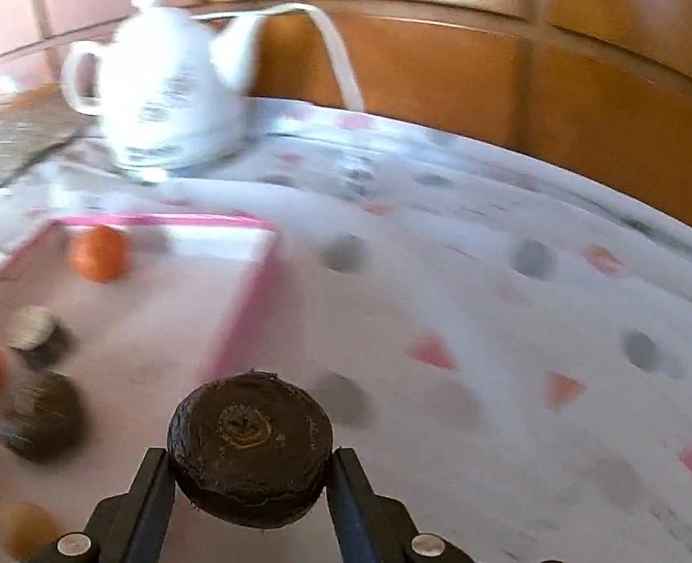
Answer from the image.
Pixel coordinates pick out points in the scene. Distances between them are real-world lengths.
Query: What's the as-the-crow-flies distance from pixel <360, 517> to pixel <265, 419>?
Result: Around 35 mm.
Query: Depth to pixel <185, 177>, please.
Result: Around 413 mm.
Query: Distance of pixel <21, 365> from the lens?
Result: Around 206 mm.
